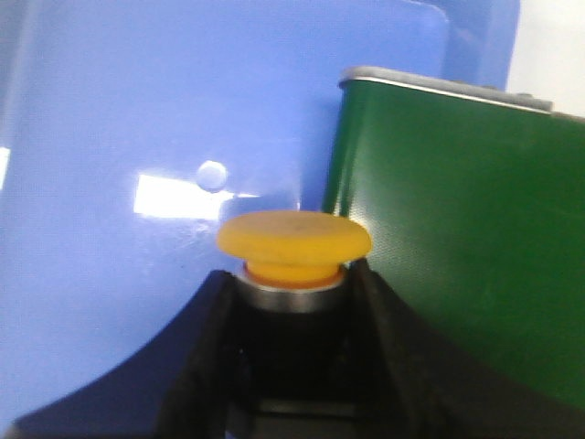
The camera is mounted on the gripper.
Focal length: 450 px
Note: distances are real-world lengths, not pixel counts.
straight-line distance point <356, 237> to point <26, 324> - 19.3 cm.
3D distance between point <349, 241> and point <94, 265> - 16.4 cm.
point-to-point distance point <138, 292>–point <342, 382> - 14.8 cm.
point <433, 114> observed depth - 17.5 cm.
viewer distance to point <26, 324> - 22.7 cm.
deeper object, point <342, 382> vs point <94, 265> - Point <94, 265>.
